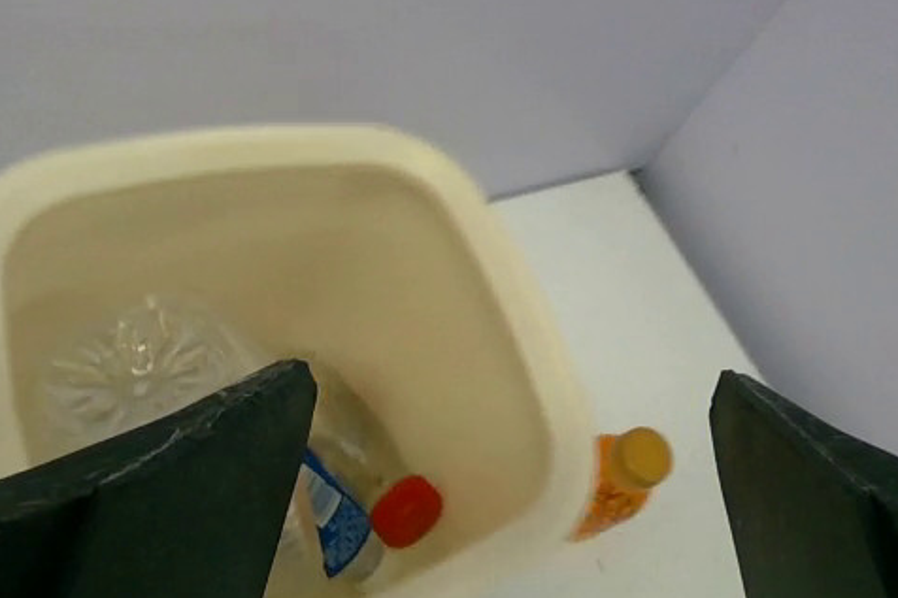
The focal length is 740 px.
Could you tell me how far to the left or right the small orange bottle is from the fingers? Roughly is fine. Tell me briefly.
Probably 0.07m right.
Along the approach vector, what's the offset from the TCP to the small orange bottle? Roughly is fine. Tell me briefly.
Still 0.15m.
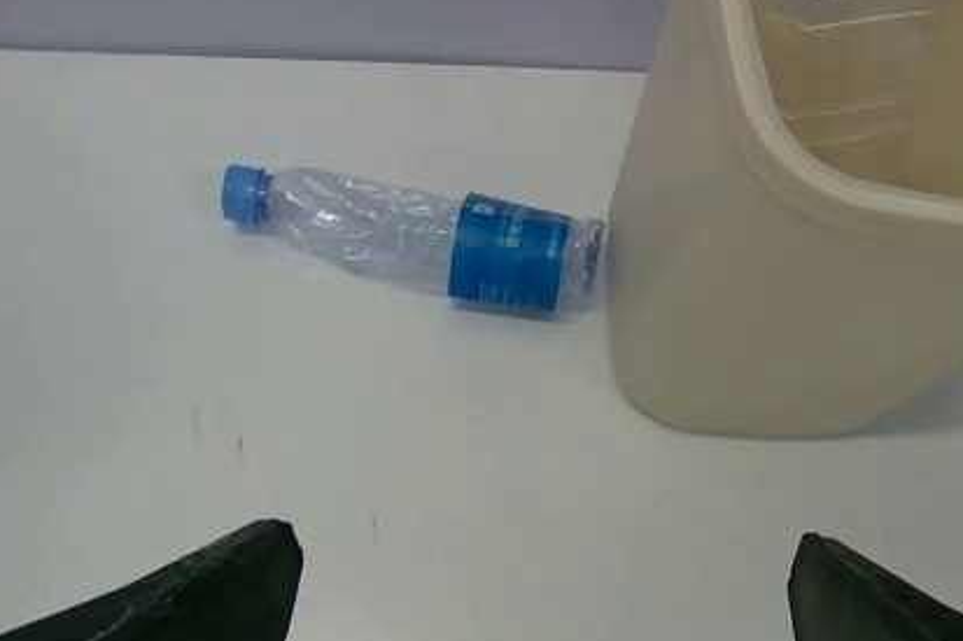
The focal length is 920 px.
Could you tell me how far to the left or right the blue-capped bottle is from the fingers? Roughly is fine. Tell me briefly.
Probably 0.05m left.
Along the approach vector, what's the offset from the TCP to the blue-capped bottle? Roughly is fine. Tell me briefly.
Still 0.33m.
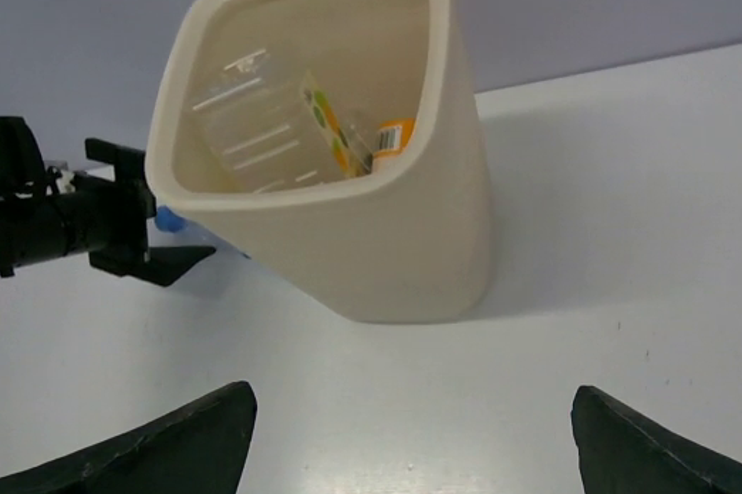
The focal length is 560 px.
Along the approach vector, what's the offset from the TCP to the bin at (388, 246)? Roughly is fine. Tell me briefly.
Still 0.20m.
